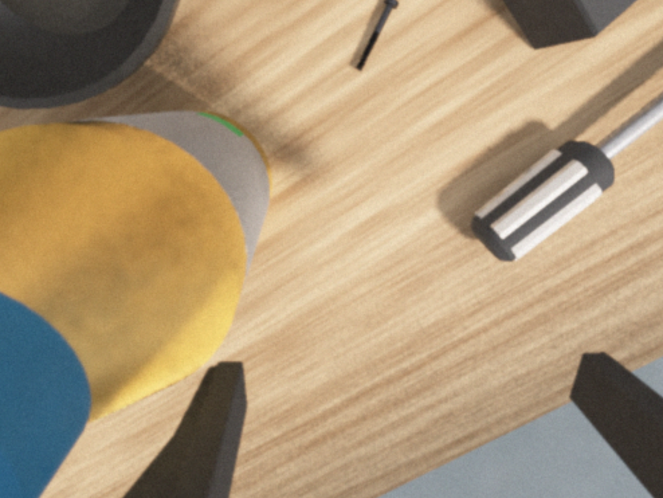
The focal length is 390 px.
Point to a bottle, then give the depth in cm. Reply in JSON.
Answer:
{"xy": [106, 273], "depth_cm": 5.3}

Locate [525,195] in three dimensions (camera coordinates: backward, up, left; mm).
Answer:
(-155, 21, -77)

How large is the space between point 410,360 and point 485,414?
61 mm

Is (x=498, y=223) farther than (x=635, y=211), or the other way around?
(x=635, y=211)

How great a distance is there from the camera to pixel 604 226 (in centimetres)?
18.4

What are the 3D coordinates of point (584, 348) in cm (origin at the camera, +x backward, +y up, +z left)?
(-21.0, -5.4, -13.7)

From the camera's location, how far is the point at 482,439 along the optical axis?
0.751 feet

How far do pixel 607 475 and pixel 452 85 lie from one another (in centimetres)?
51.3

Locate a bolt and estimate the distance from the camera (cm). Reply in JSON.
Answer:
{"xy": [377, 30], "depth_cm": 14.4}

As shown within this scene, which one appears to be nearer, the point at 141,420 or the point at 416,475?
the point at 141,420

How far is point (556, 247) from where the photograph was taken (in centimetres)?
18.7

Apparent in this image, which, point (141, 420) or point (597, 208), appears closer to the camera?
point (597, 208)

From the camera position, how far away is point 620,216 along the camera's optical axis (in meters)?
0.183

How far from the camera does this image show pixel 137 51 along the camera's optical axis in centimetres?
11.3

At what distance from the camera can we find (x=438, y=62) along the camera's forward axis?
15.4 cm

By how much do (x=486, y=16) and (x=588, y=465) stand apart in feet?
1.746

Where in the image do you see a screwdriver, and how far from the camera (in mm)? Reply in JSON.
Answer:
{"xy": [558, 187], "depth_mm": 149}

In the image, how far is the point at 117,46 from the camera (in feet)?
0.440

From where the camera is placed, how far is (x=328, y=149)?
0.163 meters

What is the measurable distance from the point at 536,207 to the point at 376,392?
124mm
